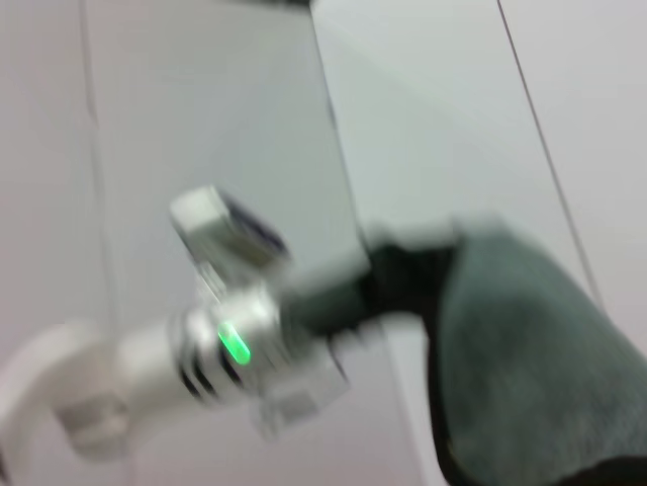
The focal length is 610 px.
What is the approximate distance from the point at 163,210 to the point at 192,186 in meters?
0.05

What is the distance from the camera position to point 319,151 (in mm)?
936

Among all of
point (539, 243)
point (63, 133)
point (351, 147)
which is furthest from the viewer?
point (351, 147)

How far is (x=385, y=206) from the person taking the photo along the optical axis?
86.0 cm

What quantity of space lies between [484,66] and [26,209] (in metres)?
0.55

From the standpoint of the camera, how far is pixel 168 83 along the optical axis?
0.85 m

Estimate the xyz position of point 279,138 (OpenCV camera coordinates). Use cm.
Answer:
(-7.5, -15.9, 91.0)

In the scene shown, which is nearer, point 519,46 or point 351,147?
point 519,46

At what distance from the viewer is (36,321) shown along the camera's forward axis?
70.9 cm

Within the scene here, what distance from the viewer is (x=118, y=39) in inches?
32.71

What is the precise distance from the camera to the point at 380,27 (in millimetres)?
834

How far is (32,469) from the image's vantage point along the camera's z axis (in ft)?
2.19

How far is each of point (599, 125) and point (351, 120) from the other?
41.5 cm

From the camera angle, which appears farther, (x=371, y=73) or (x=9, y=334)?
(x=371, y=73)

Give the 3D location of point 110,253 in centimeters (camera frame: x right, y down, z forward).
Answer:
(-27.3, 1.1, 76.5)

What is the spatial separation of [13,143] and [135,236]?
17.7 centimetres

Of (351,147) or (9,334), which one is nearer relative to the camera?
(9,334)

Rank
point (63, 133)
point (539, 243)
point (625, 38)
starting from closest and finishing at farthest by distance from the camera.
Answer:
point (625, 38) → point (539, 243) → point (63, 133)

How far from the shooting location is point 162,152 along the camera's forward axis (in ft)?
2.69

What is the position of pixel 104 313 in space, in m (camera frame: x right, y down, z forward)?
(-0.272, 0.082, 0.743)

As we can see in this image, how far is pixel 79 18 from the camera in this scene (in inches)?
31.96

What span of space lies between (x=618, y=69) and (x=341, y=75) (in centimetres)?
46.6

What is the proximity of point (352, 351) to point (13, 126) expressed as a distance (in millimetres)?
522
